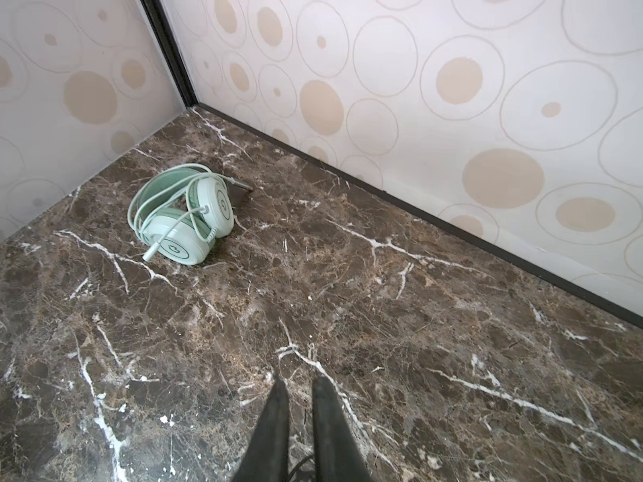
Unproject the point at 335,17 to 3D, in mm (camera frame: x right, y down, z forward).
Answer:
(20, -316, 406)

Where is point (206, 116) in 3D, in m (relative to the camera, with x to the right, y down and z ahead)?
(-0.305, -0.307, 0.686)

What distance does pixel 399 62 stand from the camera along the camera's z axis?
0.402 metres

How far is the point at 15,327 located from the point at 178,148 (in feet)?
1.423

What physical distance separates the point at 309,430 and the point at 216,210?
324 millimetres

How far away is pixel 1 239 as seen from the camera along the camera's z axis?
1.747 ft

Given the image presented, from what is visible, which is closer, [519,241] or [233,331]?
[233,331]

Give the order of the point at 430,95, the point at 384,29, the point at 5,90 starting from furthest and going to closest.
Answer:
the point at 5,90
the point at 430,95
the point at 384,29

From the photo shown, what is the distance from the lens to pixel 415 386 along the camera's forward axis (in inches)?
14.90

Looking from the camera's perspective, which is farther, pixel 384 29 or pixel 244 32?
pixel 244 32

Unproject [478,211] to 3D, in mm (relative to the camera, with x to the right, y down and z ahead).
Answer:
(273, -48, 497)

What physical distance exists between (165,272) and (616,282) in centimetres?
71.8

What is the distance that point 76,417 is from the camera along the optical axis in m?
0.348

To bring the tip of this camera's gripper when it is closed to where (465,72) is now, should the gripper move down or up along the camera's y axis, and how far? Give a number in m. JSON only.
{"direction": "up", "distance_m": 0.256}

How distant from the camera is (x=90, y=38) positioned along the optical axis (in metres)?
0.520

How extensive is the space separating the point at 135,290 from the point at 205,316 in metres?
0.138

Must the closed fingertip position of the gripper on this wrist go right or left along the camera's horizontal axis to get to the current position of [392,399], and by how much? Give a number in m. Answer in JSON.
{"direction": "right", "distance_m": 0.101}

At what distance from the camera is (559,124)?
35.1cm

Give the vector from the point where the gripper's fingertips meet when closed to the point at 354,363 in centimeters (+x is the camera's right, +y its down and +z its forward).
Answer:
(5.4, 11.4, 29.6)

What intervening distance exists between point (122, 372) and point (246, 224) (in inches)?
11.44

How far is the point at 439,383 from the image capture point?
38.1 centimetres

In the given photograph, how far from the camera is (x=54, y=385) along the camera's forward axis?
0.366 metres

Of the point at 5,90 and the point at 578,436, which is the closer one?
the point at 578,436

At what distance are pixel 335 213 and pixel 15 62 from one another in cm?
64.1

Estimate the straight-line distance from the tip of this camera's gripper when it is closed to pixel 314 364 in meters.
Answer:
0.316

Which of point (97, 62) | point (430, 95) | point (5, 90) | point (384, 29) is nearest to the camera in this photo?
point (384, 29)

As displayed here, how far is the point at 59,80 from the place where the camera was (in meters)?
0.507
